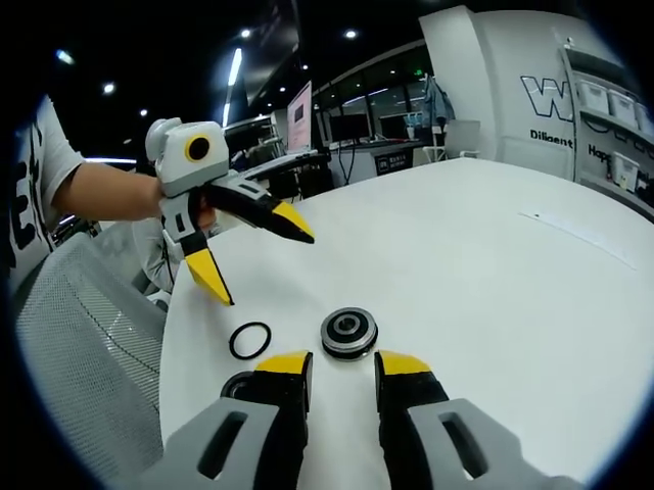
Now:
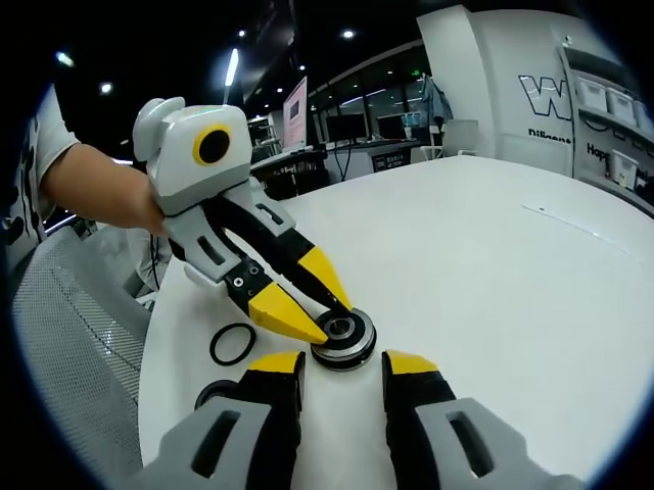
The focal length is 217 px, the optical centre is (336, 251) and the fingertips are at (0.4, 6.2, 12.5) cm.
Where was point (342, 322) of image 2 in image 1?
[349, 319]
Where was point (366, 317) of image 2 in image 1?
[369, 316]
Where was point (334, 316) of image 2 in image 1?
[342, 315]
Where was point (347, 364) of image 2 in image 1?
[353, 355]
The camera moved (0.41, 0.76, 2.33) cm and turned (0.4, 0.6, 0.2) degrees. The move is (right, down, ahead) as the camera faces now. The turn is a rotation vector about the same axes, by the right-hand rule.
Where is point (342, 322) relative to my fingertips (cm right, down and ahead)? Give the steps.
Match in image 1: (349, 319)
Lens distortion: small
Without the rotation = (349, 319) rotated by (-0.4, -0.6, -0.2) degrees = (347, 321)
Shift in x = 347 - 342 = 5 px, too small to triangulate
Estimated depth ~ 13.1 cm
Right of the camera = (x - centre x) * depth / focal length = (342 - 336) * 13.1 / 217 = 0.4 cm
Down from the camera = (y - centre y) * depth / focal length = (322 - 251) * 13.1 / 217 = 4.3 cm
From the fingertips = (right, down, depth) - fingertips = (0.4, 4.3, 13.1) - (0.4, 6.2, 12.5) = (0.0, -1.9, 0.6) cm
Between the fingers? maybe
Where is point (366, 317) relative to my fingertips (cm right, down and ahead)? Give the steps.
Match in image 1: (369, 316)
Lens distortion: small
Without the rotation = (369, 316) rotated by (-0.4, -0.6, -0.2) degrees = (367, 317)
Shift in x = 367 - 366 = 1 px, too small to triangulate
Estimated depth ~ 13.2 cm
Right of the camera ~ 1.9 cm
Down from the camera ~ 4.2 cm
From the fingertips = (right, down, depth) - fingertips = (1.9, 4.2, 13.2) - (0.4, 6.2, 12.5) = (1.5, -2.0, 0.7) cm
Between the fingers? no
